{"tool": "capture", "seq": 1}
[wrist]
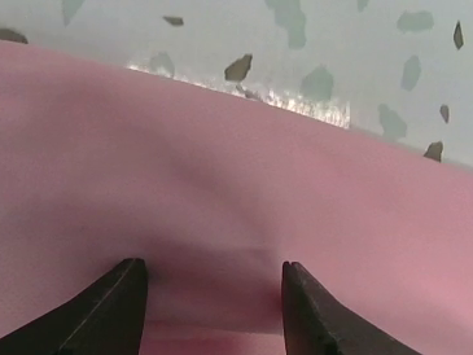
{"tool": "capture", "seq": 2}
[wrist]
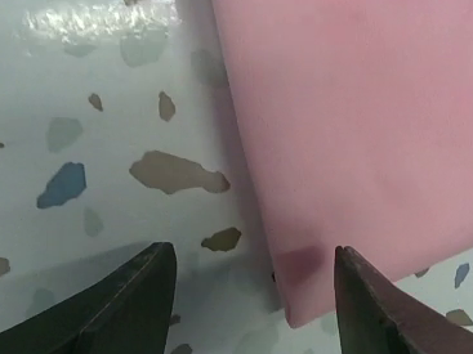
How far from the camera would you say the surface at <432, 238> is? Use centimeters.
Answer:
17.8
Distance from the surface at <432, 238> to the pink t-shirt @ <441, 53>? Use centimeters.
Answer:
6.7
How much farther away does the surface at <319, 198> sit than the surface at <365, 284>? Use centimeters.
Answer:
5.7
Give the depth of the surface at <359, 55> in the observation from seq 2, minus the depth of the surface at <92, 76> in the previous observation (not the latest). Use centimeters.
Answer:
2.3
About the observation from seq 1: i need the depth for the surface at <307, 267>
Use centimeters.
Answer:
16.5
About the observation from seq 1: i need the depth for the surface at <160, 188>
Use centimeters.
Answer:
14.6
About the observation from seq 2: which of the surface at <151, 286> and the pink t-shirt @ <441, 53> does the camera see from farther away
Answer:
pink t-shirt @ <441, 53>
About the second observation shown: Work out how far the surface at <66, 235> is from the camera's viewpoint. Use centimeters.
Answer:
14.7
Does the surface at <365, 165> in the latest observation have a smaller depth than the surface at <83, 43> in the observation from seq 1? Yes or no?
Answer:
no
